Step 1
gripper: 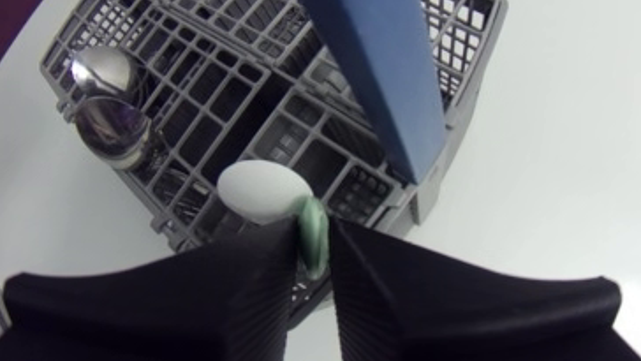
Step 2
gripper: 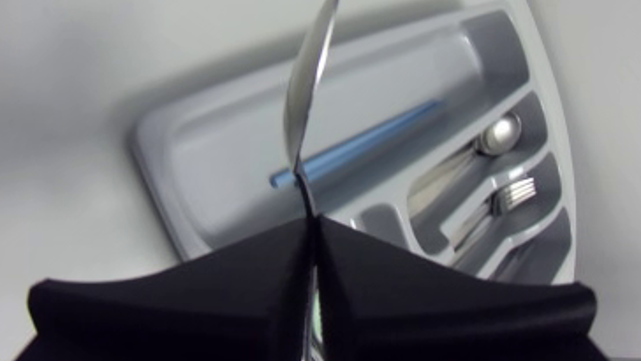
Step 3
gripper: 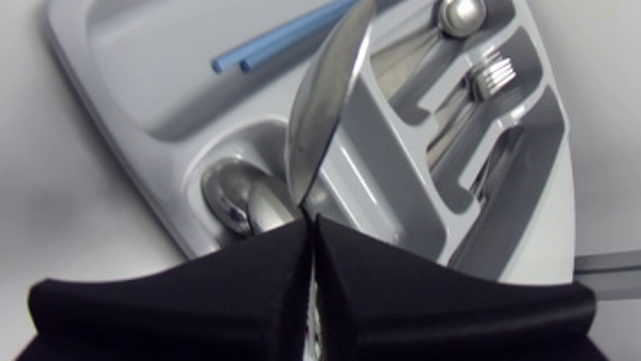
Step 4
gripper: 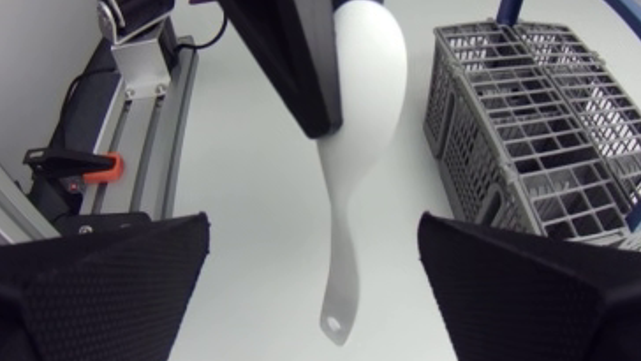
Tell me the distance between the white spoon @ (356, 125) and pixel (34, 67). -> ~1855 millimeters
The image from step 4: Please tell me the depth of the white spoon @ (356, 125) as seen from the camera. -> ~82 millimeters
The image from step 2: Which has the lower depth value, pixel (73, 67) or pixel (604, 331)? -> Pixel (73, 67)
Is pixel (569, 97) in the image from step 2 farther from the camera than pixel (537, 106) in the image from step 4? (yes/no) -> Yes
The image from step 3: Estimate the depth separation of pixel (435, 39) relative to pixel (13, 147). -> ~182 millimeters
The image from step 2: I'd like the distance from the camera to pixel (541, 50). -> ~518 millimeters
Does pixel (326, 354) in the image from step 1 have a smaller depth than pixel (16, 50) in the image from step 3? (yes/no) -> No
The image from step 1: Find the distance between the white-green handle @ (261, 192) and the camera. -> ~108 millimeters
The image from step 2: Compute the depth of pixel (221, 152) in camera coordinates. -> ~223 millimeters
